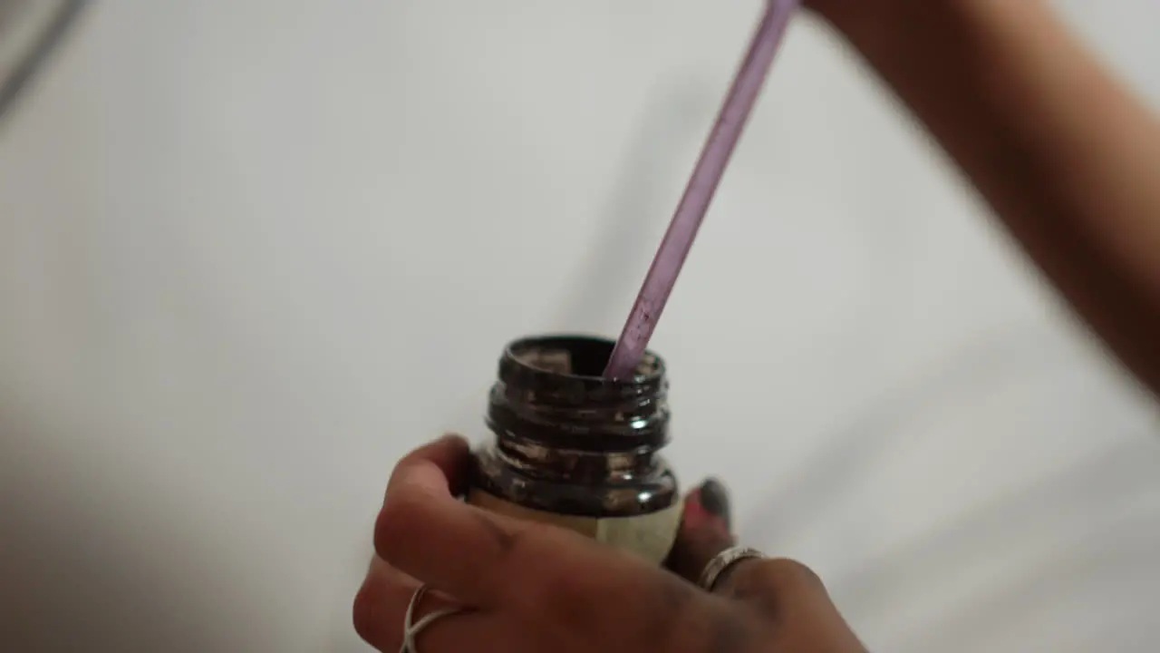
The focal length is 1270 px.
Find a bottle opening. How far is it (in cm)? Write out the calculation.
Pixel: (579, 359)
Endpoints: (508, 348), (663, 371)
Apparent size = √((663 − 508)² + (371 − 348)²) = 157 px
Physical size ≈ 3.5 cm
Depth = focal length × physical size ÷ apparent size = 1270 × 3.5 ÷ 157 = 28.3 cm
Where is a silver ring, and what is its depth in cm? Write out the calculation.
Pixel: (725, 565)
Endpoints: (697, 582), (755, 549)
Apparent size = √((755 − 697)² + (582 − 549)²) = 67 px
Physical size ≈ 1.4 cm
Depth = focal length × physical size ÷ apparent size = 1270 × 1.4 ÷ 67 = 26.5 cm
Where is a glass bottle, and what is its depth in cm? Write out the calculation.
Pixel: (579, 445)
Endpoints: (505, 350), (667, 552)
Apparent size = √((667 − 505)² + (552 − 350)²) = 259 px
Physical size ≈ 5.3 cm
Depth = focal length × physical size ÷ apparent size = 1270 × 5.3 ÷ 259 = 26.0 cm
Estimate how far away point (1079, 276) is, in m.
0.283
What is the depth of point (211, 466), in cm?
32.4
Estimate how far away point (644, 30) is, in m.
0.354
